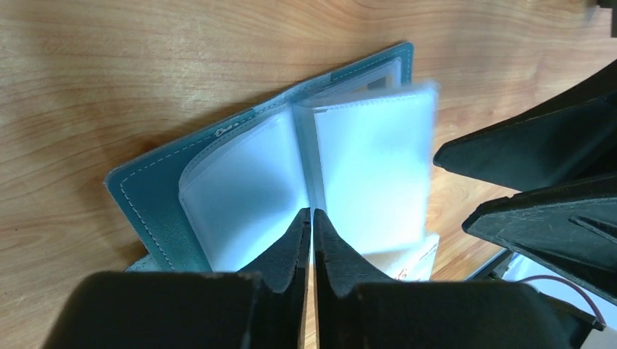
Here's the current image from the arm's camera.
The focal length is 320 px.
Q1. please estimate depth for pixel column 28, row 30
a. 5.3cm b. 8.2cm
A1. b

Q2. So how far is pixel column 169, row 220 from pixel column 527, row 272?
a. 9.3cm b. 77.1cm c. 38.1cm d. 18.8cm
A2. b

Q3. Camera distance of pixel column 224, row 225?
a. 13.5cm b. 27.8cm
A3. a

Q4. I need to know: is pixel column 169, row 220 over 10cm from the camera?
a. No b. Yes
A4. b

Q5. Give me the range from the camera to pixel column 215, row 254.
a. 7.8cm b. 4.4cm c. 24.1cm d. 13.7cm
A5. d

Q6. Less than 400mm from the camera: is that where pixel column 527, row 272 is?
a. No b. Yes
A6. a

